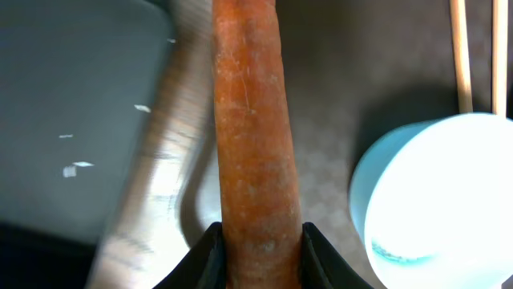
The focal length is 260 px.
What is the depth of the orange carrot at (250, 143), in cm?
8.8
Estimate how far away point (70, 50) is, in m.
0.15
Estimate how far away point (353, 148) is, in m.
0.18
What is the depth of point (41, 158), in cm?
15.9
